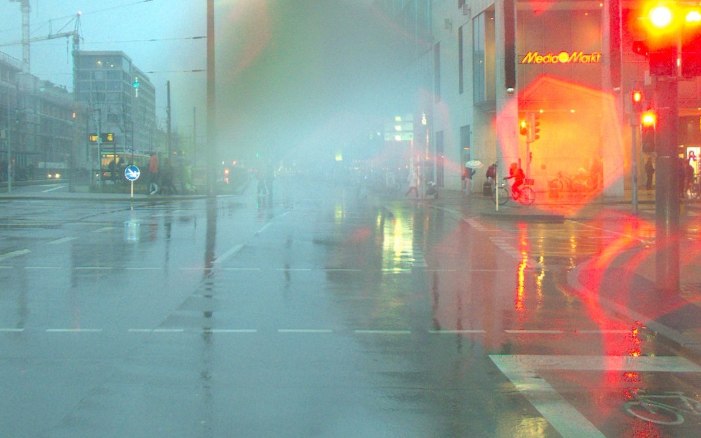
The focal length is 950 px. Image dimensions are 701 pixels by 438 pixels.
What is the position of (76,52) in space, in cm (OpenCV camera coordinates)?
(-1127, -653, 3849)

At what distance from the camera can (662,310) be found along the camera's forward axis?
9983mm

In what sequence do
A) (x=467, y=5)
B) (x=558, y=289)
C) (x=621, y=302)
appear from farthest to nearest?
(x=467, y=5) → (x=558, y=289) → (x=621, y=302)

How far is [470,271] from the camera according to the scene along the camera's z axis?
57.3 metres

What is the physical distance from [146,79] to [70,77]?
308cm

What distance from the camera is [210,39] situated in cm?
4583

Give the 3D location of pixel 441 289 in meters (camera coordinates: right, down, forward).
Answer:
(5.45, 4.01, 57.52)

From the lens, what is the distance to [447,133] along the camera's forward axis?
188 ft

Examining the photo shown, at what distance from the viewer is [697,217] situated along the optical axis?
24.6 m

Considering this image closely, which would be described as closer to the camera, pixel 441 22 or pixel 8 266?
pixel 8 266

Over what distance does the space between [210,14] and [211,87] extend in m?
3.43

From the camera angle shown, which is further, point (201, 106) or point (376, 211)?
point (376, 211)

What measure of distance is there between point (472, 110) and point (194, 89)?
1796cm

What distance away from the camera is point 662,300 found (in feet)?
36.3

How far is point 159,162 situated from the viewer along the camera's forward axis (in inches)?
1569

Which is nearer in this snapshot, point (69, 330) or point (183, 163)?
point (69, 330)

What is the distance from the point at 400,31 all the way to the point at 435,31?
6.27 meters

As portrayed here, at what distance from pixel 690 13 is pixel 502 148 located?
41.9 ft

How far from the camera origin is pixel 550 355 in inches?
302

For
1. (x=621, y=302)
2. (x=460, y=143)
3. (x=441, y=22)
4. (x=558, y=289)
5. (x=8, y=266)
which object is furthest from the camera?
(x=441, y=22)

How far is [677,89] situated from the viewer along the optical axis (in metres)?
49.5

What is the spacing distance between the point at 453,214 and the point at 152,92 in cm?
2364

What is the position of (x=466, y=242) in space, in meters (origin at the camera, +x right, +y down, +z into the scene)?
(6.96, 1.34, 57.35)
